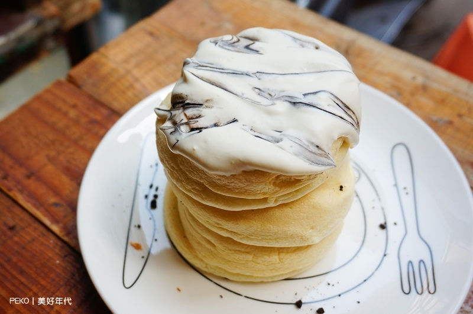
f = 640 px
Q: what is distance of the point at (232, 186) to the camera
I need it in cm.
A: approximately 31.1 centimetres
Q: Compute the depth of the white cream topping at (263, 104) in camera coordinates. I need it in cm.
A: approximately 31.4 centimetres
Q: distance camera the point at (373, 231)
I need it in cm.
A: approximately 38.2 centimetres
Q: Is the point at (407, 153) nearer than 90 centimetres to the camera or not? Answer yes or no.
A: yes
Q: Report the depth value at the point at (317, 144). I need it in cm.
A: approximately 30.6 centimetres
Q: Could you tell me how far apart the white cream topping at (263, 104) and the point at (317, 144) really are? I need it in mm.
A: approximately 33 millimetres
